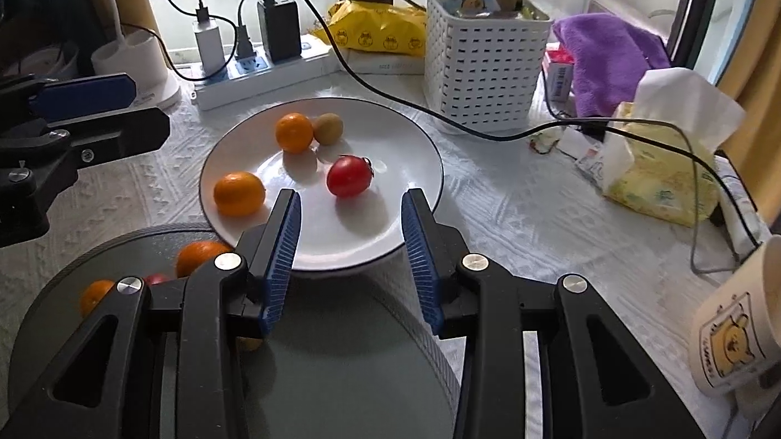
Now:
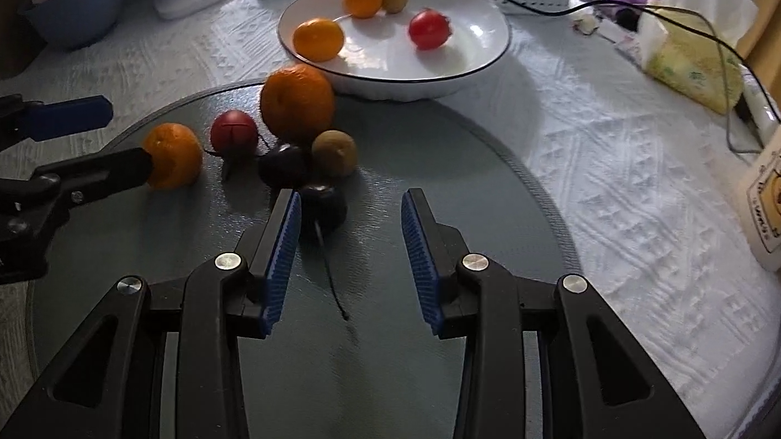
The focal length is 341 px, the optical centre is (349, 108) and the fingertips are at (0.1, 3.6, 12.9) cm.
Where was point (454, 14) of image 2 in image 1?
[388, 150]
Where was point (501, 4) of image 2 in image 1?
[447, 129]
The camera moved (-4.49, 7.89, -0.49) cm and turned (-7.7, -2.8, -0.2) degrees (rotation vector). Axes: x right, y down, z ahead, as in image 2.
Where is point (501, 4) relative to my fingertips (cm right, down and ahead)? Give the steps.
In image 1: (447, 129)
Lens distortion: too large to triangulate
Depth by eye ≈ 30.3 cm
Right of the camera ≈ 15.1 cm
Down from the camera ≈ -10.3 cm
From the fingertips = (right, down, depth) − fingertips = (15.1, -10.3, 30.3) − (0.1, 3.6, 12.9) = (15.0, -13.9, 17.4) cm
Is that point where the fingertips would close? no
